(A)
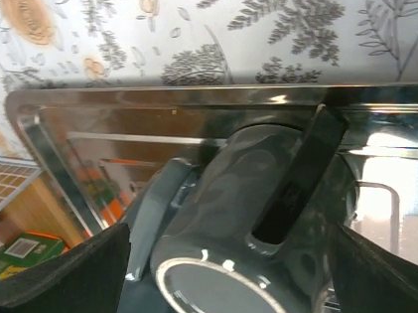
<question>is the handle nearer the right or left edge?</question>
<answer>Right.</answer>
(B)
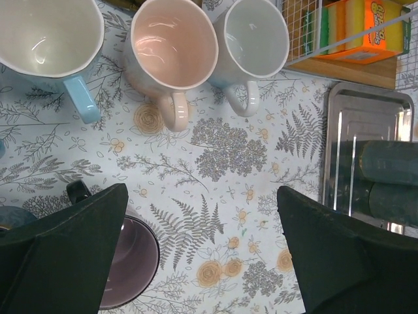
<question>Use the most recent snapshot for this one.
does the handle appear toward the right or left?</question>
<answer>Left.</answer>
